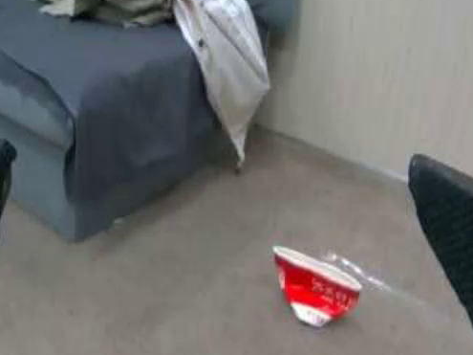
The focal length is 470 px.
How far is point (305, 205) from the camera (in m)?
1.137
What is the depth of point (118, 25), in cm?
113.9
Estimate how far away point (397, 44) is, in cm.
118.2
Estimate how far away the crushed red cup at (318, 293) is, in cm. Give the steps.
Physical size ≈ 13.1 cm
Edges: (279, 279), (354, 307)
Size in pixels = √((354 − 279)² + (307 − 279)²) = 80 px
Distance from the camera = focal length × physical size ÷ size in pixels = 470 × 13.1 ÷ 80 = 77.0 cm
